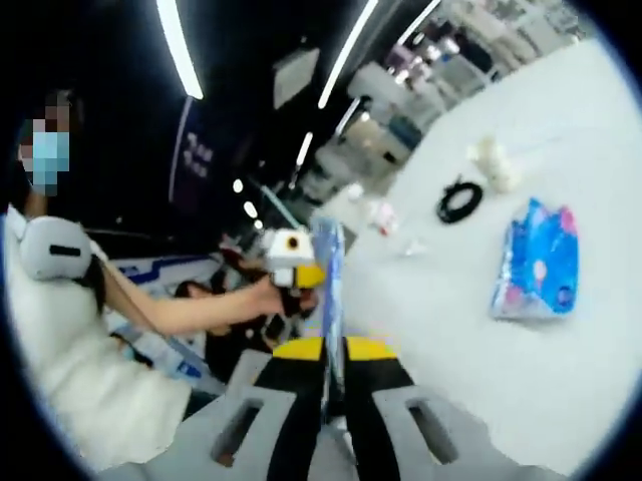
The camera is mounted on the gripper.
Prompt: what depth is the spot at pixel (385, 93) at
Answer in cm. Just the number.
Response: 409.2

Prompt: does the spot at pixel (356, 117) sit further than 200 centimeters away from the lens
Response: yes

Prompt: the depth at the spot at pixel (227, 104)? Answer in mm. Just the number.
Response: 2311

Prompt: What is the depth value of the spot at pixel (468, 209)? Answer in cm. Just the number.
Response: 31.9

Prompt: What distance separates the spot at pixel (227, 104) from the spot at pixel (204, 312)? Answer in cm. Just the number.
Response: 314.7

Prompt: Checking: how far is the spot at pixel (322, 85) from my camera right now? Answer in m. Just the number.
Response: 3.984

